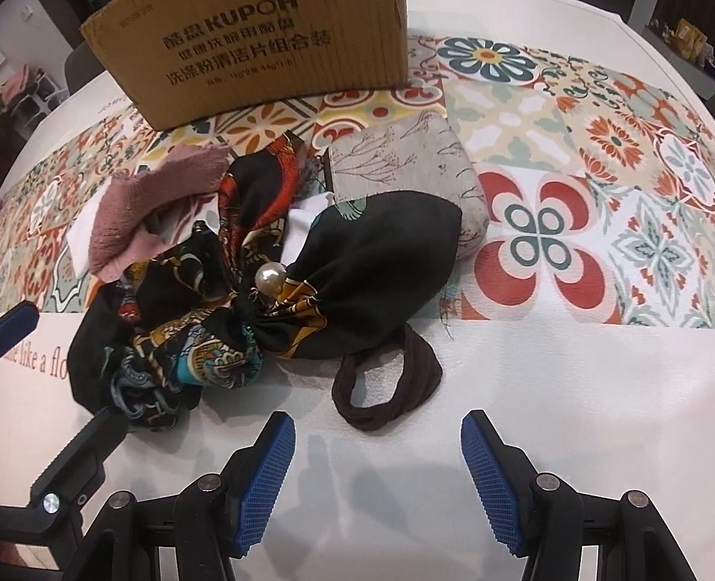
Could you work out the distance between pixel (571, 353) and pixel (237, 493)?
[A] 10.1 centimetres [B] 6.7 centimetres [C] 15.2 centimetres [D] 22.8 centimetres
C
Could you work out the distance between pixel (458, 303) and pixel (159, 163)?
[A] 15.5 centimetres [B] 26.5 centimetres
B
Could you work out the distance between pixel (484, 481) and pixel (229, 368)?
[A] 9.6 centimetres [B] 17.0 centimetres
A
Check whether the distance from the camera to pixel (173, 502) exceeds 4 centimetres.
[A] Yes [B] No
A
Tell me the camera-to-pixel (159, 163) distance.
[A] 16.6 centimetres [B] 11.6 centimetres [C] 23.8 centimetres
C
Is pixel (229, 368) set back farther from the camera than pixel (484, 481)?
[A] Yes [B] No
A
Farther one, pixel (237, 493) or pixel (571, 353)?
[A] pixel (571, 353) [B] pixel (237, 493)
A
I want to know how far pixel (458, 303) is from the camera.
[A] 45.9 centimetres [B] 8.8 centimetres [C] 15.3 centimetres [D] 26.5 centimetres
C
